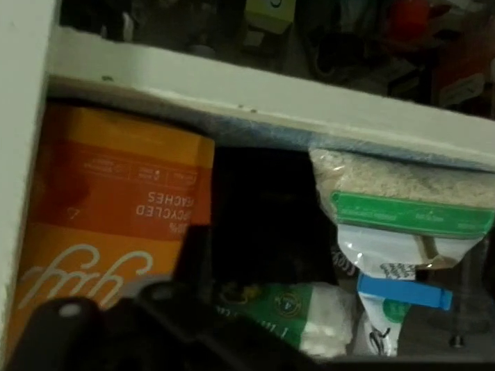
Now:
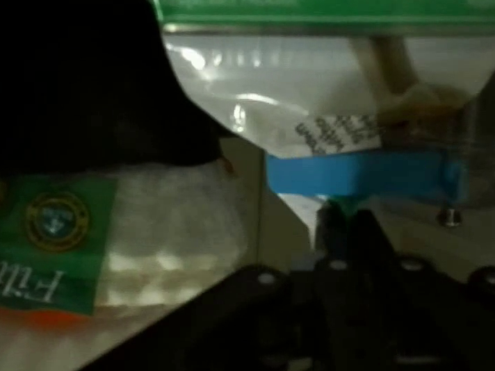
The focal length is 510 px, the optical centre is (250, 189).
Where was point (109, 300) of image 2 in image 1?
[304, 346]
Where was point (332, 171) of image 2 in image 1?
[407, 291]
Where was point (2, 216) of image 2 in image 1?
[263, 300]
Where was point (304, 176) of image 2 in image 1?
[393, 293]
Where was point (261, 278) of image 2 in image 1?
on the gripper
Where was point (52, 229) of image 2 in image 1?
[286, 307]
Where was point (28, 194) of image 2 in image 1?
[274, 291]
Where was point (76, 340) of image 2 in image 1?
hidden
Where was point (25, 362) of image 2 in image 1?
out of view
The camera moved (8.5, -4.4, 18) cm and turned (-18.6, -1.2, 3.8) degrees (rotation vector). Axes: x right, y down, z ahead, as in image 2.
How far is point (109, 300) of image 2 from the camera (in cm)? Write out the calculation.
Same point in image 1: (304, 346)
Lens distortion: small
With the camera's turn undone = (304, 346) rotated by (18.6, 1.2, -3.8) degrees = (317, 172)
Disparity in x = 317 - 109 = 208 px
Pixels from centre = 317 - 250 = 67 px
Depth = (focal length * move right - pixels from centre * move ahead) / disparity = (510 * 8.5 - 67 * 18) / 208 = (4335 - 1206) / 208 = 3129 / 208 = 15.0 cm
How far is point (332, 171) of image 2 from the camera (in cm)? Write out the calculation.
Same point in image 1: (407, 291)
Lens distortion: small
With the camera's turn undone = (407, 291) rotated by (18.6, 1.2, -3.8) degrees = (418, 113)
Disparity in x = 418 - 332 = 86 px
Pixels from centre = 418 - 250 = 168 px
Depth = (focal length * move right - pixels from centre * move ahead) / disparity = (510 * 8.5 - 168 * 18) / 86 = (4335 - 3024) / 86 = 1311 / 86 = 15.2 cm
